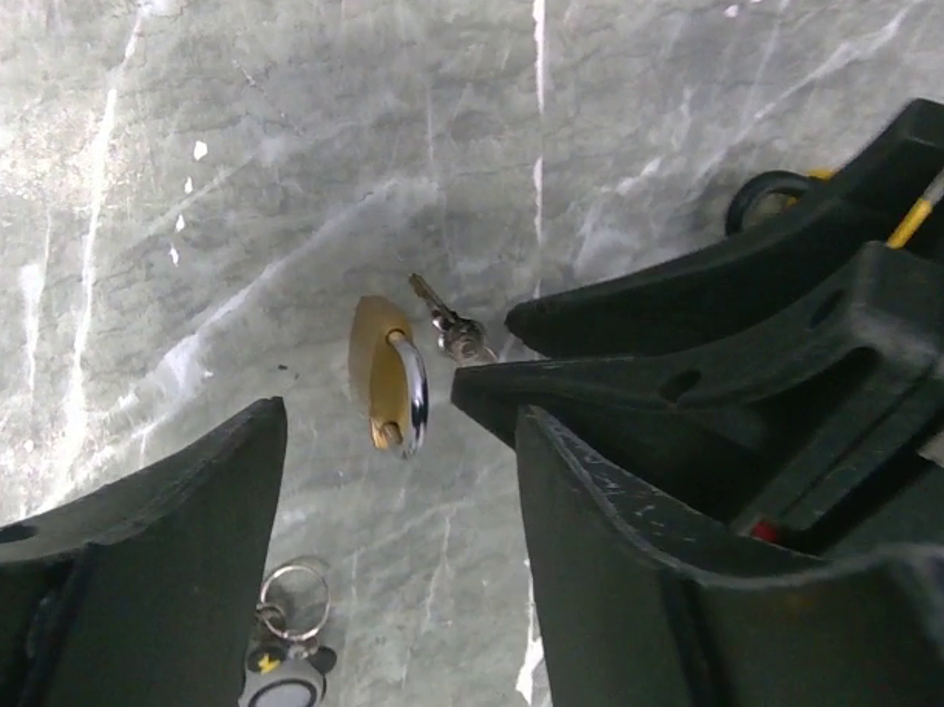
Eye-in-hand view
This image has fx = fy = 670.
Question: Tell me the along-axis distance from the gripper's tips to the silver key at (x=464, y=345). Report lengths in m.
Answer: 0.055 m in the pointing direction.

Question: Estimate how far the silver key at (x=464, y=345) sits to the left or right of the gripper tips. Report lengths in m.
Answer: Roughly 0.017 m right for the silver key at (x=464, y=345).

